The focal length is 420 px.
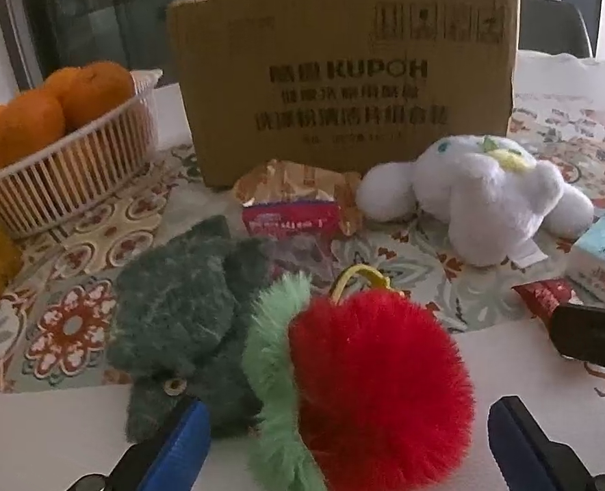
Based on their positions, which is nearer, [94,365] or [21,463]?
[21,463]

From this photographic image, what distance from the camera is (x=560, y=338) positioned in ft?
0.398

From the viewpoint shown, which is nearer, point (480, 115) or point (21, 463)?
point (21, 463)

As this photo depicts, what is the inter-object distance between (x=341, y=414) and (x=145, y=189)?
30.8 centimetres

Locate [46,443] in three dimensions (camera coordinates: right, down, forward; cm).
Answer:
(-13.7, 9.7, 17.2)

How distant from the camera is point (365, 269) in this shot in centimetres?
19.0

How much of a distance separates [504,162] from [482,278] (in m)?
0.066

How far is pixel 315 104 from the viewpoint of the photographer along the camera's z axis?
27.4 centimetres

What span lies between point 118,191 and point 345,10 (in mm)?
257

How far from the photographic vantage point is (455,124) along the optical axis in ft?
0.883

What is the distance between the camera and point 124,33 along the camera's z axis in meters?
1.372

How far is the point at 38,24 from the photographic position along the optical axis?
126.2 cm

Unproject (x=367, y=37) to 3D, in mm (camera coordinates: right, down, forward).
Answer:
(37, -131, 240)

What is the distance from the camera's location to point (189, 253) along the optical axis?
0.205 metres

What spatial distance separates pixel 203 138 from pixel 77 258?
133mm

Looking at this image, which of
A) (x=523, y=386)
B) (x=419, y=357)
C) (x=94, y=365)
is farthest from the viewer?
(x=94, y=365)

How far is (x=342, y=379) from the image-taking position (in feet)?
0.387

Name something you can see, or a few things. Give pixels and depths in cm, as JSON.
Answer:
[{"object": "cardboard box", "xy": [344, 74], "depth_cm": 25.8}, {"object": "red plush ball", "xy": [378, 392], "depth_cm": 11.5}]
